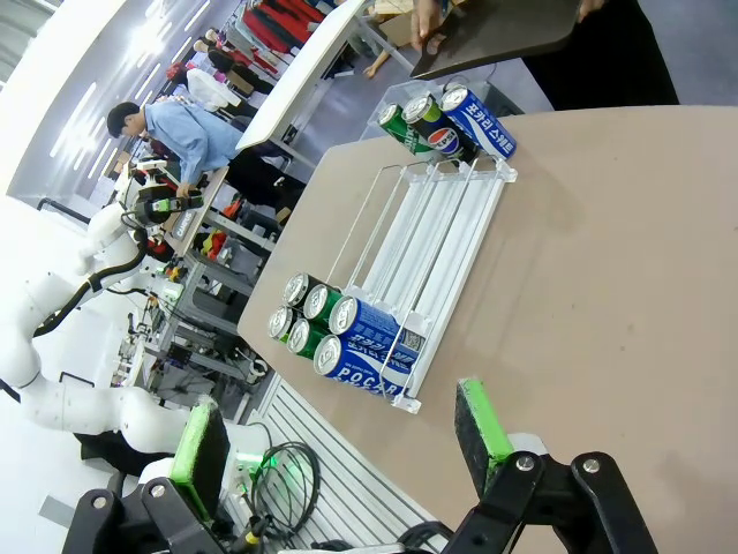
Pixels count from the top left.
Planning a pinch grasp: is the blue can at pixel 358,322 narrower than the 3.1 cm finger gap?

No.

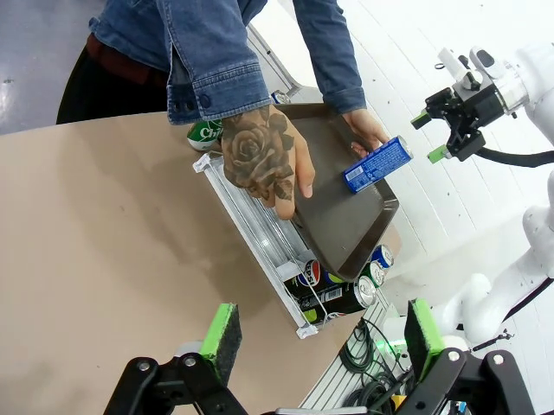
Planning a pinch grasp: is the can at pixel 393,155 narrower than the 3 cm finger gap?

No.

